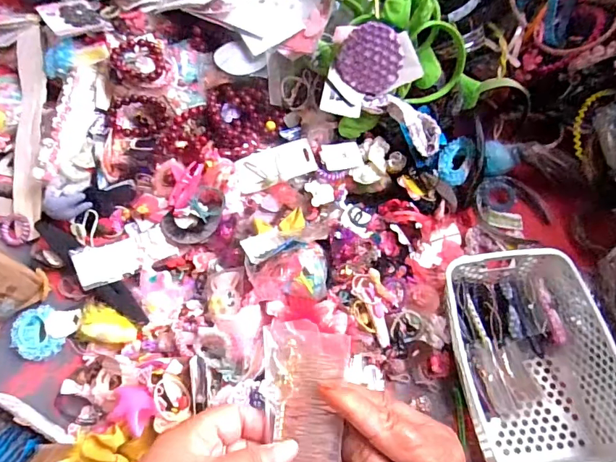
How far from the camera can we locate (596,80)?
79.2 cm

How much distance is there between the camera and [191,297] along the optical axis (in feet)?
2.268

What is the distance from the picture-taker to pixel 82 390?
598mm

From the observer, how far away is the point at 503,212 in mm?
823

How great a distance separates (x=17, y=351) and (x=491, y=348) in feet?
2.250

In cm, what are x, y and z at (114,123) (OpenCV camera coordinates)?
(-31.5, -17.5, 71.8)

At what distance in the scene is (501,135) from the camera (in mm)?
873

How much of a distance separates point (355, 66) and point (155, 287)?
45.9 centimetres

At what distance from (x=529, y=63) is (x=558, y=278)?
385mm

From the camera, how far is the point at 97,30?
761mm

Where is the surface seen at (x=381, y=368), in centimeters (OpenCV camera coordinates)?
(10.9, 20.6, 65.6)

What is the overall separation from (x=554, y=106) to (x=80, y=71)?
851mm

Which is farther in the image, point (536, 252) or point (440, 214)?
point (440, 214)

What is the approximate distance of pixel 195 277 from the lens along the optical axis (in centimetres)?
69.9

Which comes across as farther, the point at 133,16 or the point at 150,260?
the point at 133,16

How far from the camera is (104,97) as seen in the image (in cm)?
73.0

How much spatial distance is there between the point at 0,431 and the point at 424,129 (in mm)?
720

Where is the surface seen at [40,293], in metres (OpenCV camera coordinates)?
(-0.409, 0.095, 0.672)

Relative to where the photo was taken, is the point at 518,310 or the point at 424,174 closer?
the point at 518,310

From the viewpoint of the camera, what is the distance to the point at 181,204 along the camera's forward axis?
2.298ft

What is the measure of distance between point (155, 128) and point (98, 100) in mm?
107
